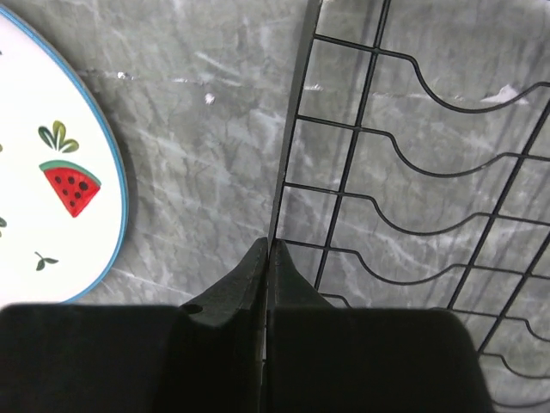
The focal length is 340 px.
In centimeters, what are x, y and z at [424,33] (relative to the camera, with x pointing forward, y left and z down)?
(16.8, -7.1, -8.6)

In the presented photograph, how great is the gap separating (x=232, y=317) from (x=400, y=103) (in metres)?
0.161

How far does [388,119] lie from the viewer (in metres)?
0.187

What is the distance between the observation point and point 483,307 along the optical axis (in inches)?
9.84

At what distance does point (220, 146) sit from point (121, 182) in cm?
5.8

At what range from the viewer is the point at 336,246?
0.744 feet

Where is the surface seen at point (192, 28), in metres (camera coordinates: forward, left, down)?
(0.168, 0.045, -0.088)

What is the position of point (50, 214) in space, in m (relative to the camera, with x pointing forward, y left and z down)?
(0.208, 0.144, 0.006)

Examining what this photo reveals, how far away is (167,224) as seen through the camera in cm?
22.1

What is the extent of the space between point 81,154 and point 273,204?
0.114 m

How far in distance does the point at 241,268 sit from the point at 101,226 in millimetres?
142

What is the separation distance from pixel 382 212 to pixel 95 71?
183 millimetres

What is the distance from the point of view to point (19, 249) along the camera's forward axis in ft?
0.724

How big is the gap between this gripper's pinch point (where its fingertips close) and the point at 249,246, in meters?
0.081

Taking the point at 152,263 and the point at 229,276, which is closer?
the point at 229,276

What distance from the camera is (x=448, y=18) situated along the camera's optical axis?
0.165 metres

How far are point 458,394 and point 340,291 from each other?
0.222 meters

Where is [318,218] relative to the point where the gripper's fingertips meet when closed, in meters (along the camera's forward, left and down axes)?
(0.068, -0.029, -0.010)

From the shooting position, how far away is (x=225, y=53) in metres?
0.173

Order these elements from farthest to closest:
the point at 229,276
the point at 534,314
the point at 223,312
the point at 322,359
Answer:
the point at 534,314, the point at 229,276, the point at 223,312, the point at 322,359

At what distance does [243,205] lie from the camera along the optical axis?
21.3 cm

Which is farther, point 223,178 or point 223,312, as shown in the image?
point 223,178

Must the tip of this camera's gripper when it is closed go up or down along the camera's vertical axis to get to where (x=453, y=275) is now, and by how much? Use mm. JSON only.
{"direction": "down", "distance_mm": 32}

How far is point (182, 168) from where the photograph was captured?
0.203 metres

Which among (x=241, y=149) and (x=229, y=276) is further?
(x=241, y=149)

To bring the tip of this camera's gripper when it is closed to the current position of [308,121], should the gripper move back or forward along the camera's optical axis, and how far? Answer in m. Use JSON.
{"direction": "forward", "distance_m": 0.039}

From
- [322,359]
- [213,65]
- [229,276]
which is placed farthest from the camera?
[213,65]
